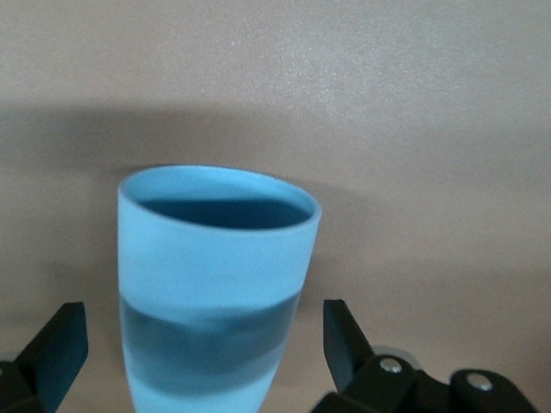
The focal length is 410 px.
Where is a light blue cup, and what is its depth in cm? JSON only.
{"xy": [216, 239], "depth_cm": 13.1}
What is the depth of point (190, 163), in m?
0.19
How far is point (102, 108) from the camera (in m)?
0.18
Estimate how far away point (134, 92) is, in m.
0.18
